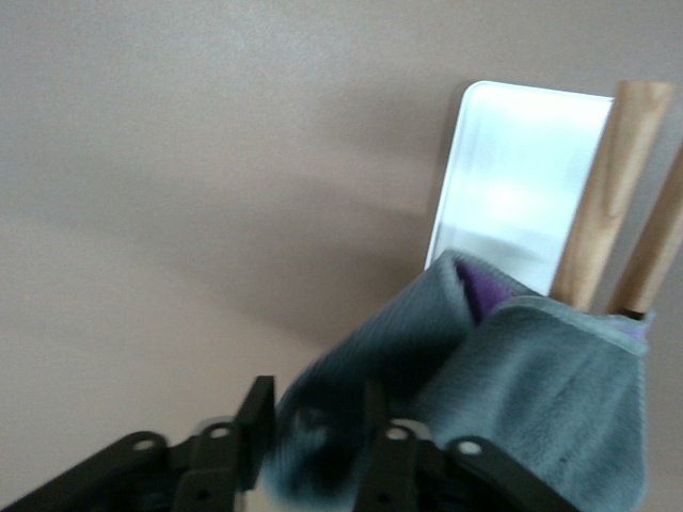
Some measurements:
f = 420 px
gripper has to go right for the towel at (x=501, y=396)? Return a boolean. true
How far above or below the gripper's pointing line is the towel at (x=501, y=396) in the wrist camera image? In mm, please. Just the number. Positive means down. -15
what depth is the towel at (x=501, y=396) at
In mm, please. Just the number. 149
